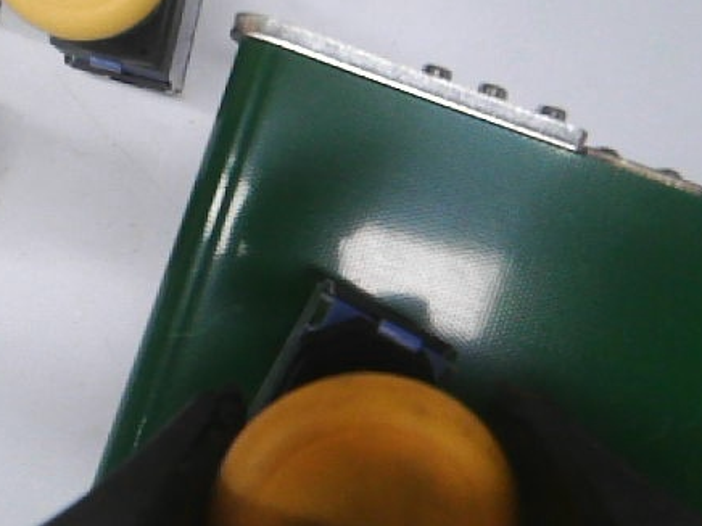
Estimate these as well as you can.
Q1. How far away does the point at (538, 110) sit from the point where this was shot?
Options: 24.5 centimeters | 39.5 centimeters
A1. 24.5 centimeters

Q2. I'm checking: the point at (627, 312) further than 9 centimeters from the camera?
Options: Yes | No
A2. Yes

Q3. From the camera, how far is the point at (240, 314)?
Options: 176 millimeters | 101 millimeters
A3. 176 millimeters

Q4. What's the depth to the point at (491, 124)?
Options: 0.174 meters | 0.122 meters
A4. 0.174 meters

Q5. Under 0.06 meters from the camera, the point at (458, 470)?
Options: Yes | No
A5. No

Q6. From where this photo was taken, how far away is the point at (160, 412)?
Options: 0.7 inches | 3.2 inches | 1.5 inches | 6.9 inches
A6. 6.9 inches

